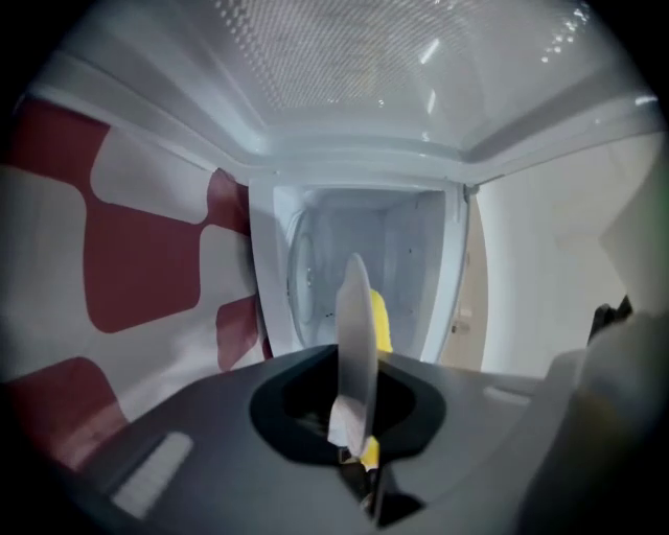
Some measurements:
What distance separates pixel column 388, row 304 from the camera in metres? Round it. Tell me briefly.

I'd estimate 0.39 m.

Can you tell how far pixel column 216, row 236 is from the camera in metres? Round it. Tell me briefly.

I'd say 0.12 m.

how far is pixel column 195, row 218 from pixel column 205, row 169 in real life
(Unit: metres) Round it. Tell me briefly.

I get 0.04 m.

Q: distance between pixel column 343, row 257 and pixel column 388, row 304 in metres? Round it. Tell me briefly.

Somewhere around 0.17 m.

Compared with pixel column 195, row 218, is pixel column 290, row 192 farther from the camera?

Yes.

Which has more distance from the camera: pixel column 343, row 257 or pixel column 205, row 169? Tell me briefly.

Pixel column 343, row 257 is further away.

How far away from the viewer does pixel column 378, row 212 sit in metres? Round it. Tell me briefly.

Depth: 0.38 m.

